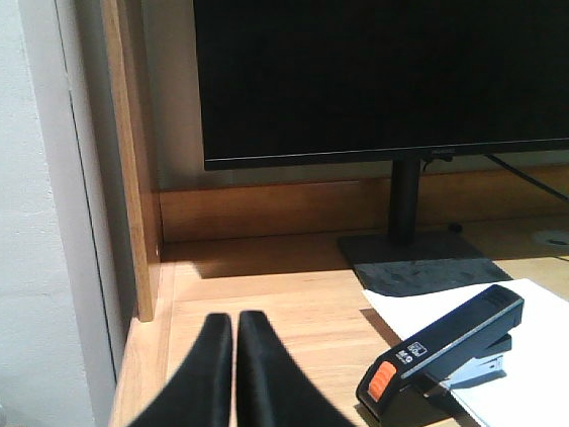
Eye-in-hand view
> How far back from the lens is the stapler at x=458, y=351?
about 375 millimetres
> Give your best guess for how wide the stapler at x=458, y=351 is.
about 53 millimetres
